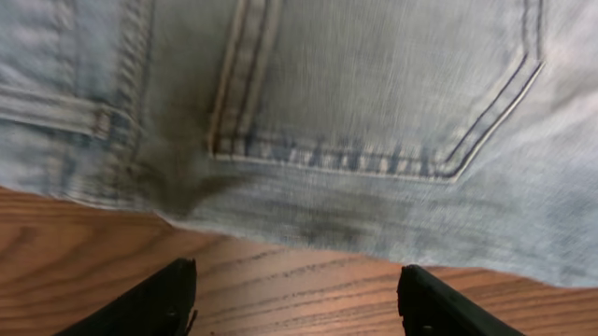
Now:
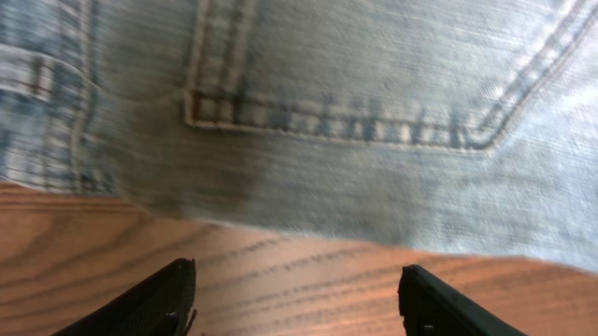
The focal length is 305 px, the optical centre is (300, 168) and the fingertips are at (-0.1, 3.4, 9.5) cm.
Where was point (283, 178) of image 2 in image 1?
[283, 200]
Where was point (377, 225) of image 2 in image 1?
[360, 239]
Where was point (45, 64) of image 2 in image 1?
[105, 112]
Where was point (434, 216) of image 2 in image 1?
[408, 232]
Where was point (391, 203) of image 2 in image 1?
[371, 221]
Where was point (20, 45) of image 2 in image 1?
[87, 97]
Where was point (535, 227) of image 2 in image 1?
[492, 244]
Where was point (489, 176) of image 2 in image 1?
[454, 201]
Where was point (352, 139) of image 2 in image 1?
[340, 169]
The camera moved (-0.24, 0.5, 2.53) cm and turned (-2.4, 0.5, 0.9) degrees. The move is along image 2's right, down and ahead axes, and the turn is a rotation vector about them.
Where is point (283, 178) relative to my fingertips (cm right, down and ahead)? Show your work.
Same point in image 1: (283, 200)
Lens distortion: small
Without the rotation = (283, 200) rotated by (2.4, -0.5, -0.9) degrees = (281, 187)
Shift in y = 187 - 178 = 9 px, too small to triangulate
Estimated depth ≈ 10.9 cm
Right of the camera = (x - centre x) * depth / focal length = (283 - 300) * 10.9 / 305 = -0.6 cm
Down from the camera = (y - centre y) * depth / focal length = (178 - 168) * 10.9 / 305 = 0.4 cm
Offset = (right, down, depth) - fingertips = (-0.6, 0.4, 10.9) - (-0.1, 3.4, 9.5) = (-0.5, -3.0, 1.4) cm
Is that point where the fingertips would close? no
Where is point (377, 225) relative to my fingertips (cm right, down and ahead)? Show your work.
Same point in image 1: (360, 239)
Lens distortion: small
Without the rotation = (360, 239) rotated by (2.4, -0.5, -0.9) degrees = (358, 225)
Shift in x = 358 - 377 = -19 px
Pixels from centre = 358 - 300 = 58 px
Depth = (focal length * move right - pixels from centre * move ahead) / shift = (305 * (-0.24) - 58 * 2.53) / (-19) = (-73.2 - 146.74) / (-19) = -219.94 / (-19) = 11.6 cm
Right of the camera = (x - centre x) * depth / focal length = (377 - 300) * 11.6 / 305 = 2.9 cm
Down from the camera = (y - centre y) * depth / focal length = (225 - 168) * 11.6 / 305 = 2.2 cm
Offset = (right, down, depth) - fingertips = (2.9, 2.2, 11.6) - (-0.1, 3.4, 9.5) = (3.0, -1.2, 2.1) cm
Is that point where the fingertips would close? no
